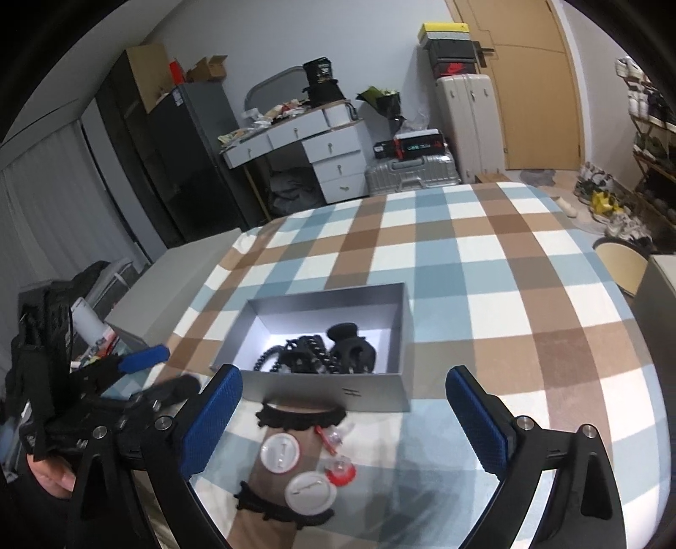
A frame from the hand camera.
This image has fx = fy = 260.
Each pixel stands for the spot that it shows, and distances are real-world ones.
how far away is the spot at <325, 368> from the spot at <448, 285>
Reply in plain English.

They're about 0.176 m apart.

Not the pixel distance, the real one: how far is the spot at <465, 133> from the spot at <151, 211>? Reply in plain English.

That's roughly 2.840 m.

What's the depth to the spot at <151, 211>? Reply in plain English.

That's 2.069 m.

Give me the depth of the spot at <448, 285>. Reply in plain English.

Maybe 0.297 m.

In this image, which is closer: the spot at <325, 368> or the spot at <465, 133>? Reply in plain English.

The spot at <325, 368> is closer.

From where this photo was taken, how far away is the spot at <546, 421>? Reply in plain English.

It's roughly 0.143 m from the lens.

